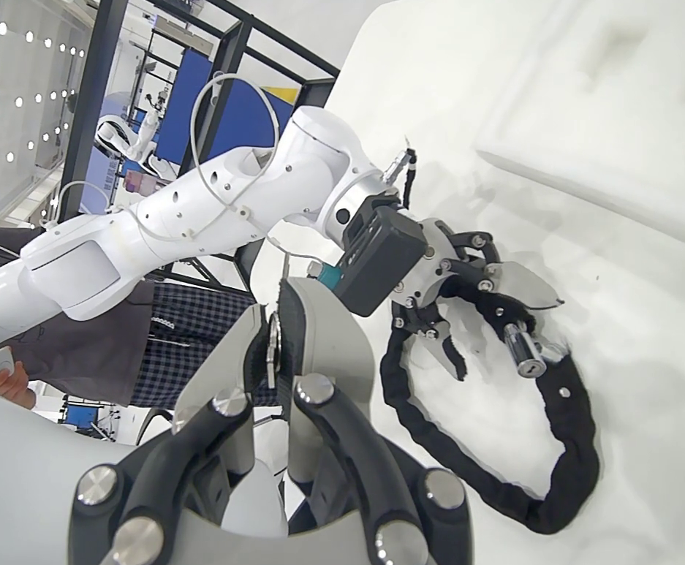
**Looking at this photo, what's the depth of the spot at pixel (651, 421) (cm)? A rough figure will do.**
25 cm

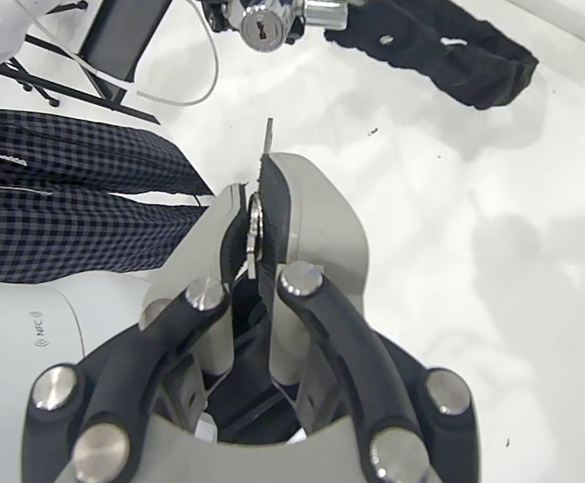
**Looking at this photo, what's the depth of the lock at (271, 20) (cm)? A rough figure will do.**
13 cm

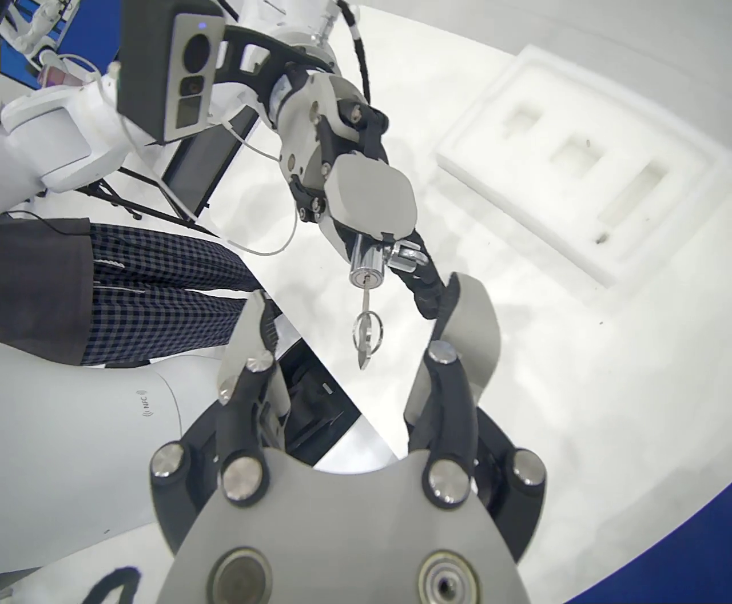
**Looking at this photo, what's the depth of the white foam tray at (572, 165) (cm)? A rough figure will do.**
34 cm

